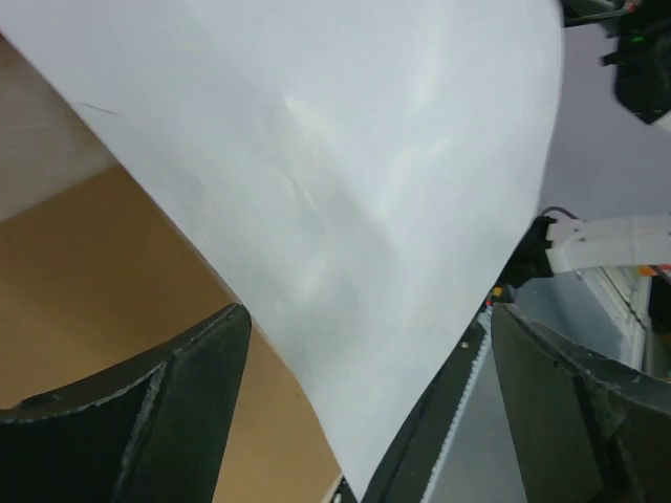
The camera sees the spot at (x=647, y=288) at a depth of 43.3 inches.
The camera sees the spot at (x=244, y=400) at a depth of 18.7 inches.
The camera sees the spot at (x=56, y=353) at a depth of 15.6 inches.
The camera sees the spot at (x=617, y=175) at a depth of 32.8 inches.
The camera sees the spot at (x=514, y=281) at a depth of 26.1 inches.
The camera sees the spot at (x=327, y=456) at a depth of 20.2 inches.
